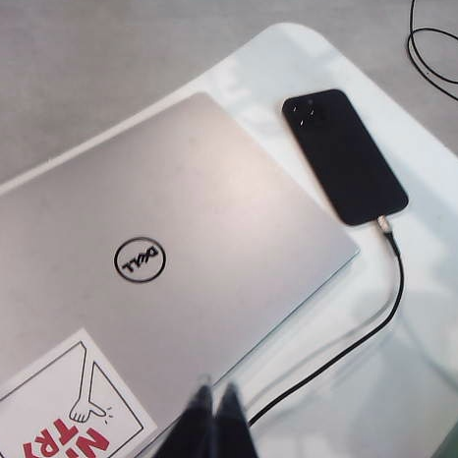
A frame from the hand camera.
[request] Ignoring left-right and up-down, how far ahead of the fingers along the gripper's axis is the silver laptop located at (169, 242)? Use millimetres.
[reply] Around 255 millimetres.
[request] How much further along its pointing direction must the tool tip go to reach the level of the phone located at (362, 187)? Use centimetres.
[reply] Around 35.5 centimetres.
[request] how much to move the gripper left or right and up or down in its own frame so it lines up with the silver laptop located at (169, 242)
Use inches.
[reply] Left by 2.7 inches, down by 4.6 inches.
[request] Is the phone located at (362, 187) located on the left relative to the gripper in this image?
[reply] No.
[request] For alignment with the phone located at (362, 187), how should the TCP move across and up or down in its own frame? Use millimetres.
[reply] Right by 111 millimetres, down by 110 millimetres.
